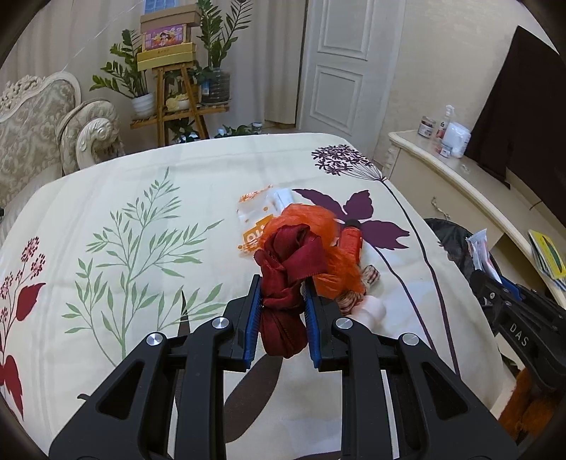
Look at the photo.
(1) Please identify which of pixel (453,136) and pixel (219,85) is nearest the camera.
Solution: pixel (453,136)
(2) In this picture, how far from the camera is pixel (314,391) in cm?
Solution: 11.9cm
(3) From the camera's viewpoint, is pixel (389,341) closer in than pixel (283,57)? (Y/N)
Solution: Y
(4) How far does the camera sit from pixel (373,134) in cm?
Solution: 143.1cm
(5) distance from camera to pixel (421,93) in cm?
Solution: 98.6cm
